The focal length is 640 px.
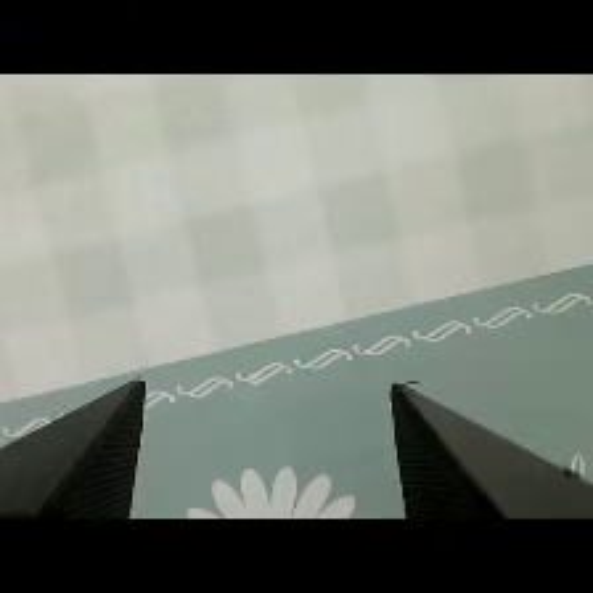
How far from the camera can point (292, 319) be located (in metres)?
0.37

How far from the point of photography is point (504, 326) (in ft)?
1.20

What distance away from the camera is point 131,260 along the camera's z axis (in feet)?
1.20

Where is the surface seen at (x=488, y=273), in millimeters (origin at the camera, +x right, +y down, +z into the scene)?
(122, -19, 365)

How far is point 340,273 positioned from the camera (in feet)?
1.20

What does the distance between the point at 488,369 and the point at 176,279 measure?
7.38 inches

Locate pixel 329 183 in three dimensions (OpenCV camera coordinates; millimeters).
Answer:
(30, -70, 364)

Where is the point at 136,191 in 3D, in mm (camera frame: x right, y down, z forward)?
(-80, -66, 365)

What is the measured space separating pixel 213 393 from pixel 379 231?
134 mm

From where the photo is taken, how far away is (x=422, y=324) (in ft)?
1.20

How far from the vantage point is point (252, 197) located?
365 mm

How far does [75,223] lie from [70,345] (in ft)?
0.23

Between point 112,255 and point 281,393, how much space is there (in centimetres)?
12.6

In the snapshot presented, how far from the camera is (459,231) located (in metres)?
0.36

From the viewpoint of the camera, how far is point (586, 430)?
36.6 cm

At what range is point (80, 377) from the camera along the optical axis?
370 mm

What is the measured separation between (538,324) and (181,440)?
21.7cm

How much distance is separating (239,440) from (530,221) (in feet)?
0.69
